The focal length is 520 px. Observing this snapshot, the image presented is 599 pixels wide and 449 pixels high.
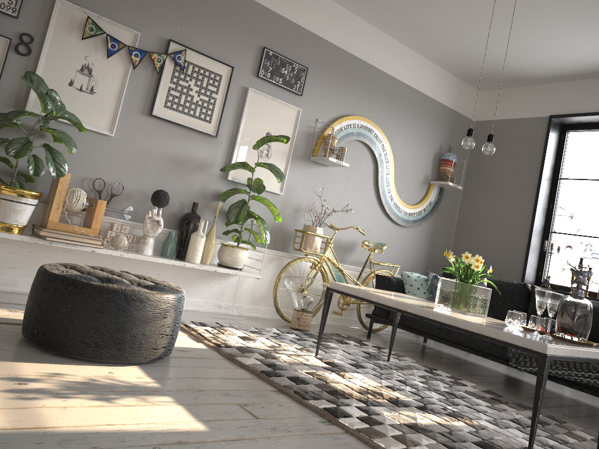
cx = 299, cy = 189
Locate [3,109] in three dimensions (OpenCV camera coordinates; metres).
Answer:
(-1.89, -0.51, 3.30)

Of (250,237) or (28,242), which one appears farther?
(250,237)

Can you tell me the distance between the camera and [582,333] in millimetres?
2639

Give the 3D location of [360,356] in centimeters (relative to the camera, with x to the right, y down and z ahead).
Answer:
(43, 118, 364)

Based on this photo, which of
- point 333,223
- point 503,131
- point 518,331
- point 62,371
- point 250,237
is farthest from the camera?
point 503,131

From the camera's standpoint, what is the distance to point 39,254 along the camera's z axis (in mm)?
3470

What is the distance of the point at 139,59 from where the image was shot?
3.77 meters

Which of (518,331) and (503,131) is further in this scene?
(503,131)

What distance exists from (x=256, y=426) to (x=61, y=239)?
1.95 meters

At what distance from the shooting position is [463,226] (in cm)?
612

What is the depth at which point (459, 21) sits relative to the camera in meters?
4.76

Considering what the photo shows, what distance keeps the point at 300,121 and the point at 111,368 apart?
297 centimetres

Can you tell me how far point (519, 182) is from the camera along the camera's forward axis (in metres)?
5.70

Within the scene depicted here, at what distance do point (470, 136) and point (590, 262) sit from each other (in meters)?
36.2

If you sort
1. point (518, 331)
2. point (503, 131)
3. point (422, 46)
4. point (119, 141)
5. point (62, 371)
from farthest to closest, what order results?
point (503, 131), point (422, 46), point (119, 141), point (518, 331), point (62, 371)

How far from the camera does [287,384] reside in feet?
8.26

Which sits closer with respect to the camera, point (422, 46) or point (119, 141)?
point (119, 141)

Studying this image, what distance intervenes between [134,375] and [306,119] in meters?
3.03

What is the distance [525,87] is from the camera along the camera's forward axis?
591cm

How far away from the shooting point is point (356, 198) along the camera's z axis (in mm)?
5210

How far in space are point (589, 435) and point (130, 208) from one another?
313cm

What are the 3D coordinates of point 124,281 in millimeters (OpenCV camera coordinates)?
(-840, 445, 2491)

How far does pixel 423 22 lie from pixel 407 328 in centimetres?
283
